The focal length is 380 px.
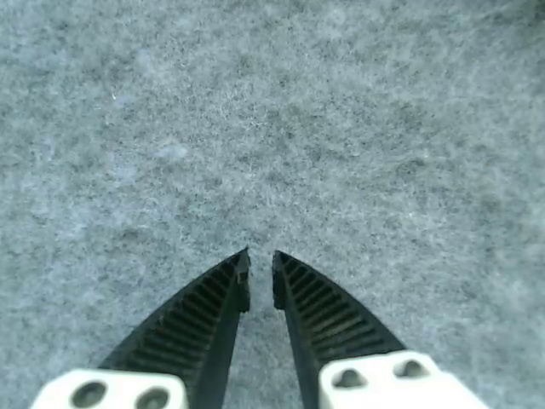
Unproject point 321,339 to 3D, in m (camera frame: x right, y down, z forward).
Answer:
(0.011, 0.030, 0.086)

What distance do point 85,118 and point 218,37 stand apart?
0.186 ft

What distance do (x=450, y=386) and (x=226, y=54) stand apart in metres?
0.121

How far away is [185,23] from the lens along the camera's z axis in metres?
0.140

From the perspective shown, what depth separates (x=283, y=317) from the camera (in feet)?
0.432

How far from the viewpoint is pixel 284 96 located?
0.136 metres

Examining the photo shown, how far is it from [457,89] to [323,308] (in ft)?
0.293

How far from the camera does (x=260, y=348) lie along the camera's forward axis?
133 millimetres

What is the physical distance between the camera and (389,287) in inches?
5.12

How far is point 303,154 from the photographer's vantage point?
5.30 inches

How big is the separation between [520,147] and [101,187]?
0.479 feet

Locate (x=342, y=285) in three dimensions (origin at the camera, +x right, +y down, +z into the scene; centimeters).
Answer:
(2.4, 2.8, 13.2)

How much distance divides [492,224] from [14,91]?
0.178 metres

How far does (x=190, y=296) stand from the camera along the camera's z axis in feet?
0.331

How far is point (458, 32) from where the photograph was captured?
0.133 metres

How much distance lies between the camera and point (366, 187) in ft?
0.435

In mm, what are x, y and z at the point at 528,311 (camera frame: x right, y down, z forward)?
(84, 35, 126)

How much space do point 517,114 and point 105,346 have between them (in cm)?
16.3
